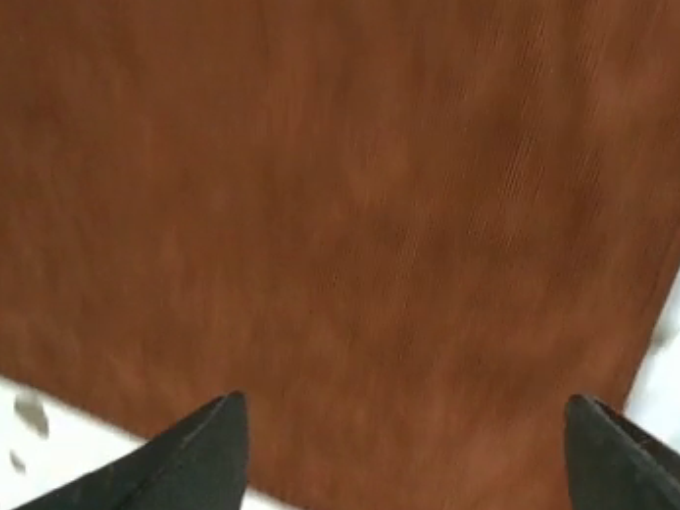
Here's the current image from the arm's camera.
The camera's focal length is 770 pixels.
Q: What's the depth to the spot at (x=253, y=483)? Give it in cm.
A: 28.9 cm
Q: How far off is the spot at (x=375, y=354) from whoever took this picture? Give it in cm.
A: 25.2 cm
Q: What's the z-distance of the spot at (x=441, y=401) from the camera? Give it in cm.
A: 24.9 cm
Q: i need the depth for the spot at (x=492, y=436)
Give it in cm.
A: 24.6 cm
Q: How much distance separates the camera from the spot at (x=320, y=106)? Give it in cm.
A: 23.6 cm
Q: How far is the spot at (x=245, y=59) from me, looking through this camera? Give it in cm.
A: 24.2 cm
Q: how far away is the spot at (x=530, y=373) from the spot at (x=320, y=106)
Give it in cm.
A: 10.4 cm
Q: how far away is the spot at (x=530, y=373) from the camera in this shot
Give it in cm.
A: 23.6 cm
